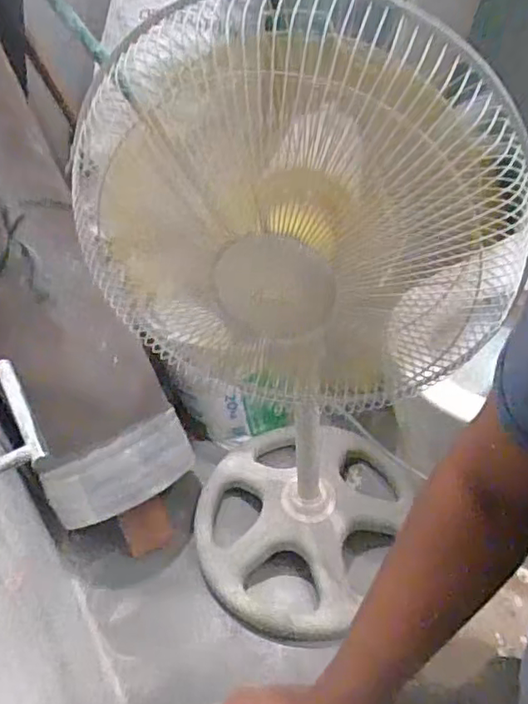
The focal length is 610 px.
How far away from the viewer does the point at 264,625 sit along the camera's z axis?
1.02m

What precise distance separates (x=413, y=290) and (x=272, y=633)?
664 millimetres

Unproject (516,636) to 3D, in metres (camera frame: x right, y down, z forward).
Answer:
(0.283, 0.318, 0.673)

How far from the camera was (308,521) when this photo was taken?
1052 mm

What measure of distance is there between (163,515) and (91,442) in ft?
0.58

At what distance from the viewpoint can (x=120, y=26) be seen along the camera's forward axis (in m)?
1.25

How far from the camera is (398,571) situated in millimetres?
489

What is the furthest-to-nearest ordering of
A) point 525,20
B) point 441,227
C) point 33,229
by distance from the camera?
point 525,20 → point 33,229 → point 441,227

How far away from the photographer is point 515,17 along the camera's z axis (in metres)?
1.17

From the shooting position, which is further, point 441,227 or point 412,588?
point 441,227

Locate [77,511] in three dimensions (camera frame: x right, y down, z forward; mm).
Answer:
(-311, 268, 1023)

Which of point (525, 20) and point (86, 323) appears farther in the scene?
point (525, 20)

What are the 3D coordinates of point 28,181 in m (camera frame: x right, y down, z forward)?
(-0.390, -0.282, 1.025)

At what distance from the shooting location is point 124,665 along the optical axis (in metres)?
0.99

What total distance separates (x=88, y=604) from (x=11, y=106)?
849 mm

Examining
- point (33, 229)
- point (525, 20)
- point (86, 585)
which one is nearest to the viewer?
point (33, 229)

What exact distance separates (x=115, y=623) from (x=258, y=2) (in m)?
0.94

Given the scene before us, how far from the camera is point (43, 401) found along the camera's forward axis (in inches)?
39.88

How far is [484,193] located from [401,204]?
0.08m

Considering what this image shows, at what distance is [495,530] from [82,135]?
474mm

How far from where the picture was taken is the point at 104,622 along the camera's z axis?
1018 millimetres

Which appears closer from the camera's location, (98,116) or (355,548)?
(98,116)

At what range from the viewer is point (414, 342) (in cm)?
66.4
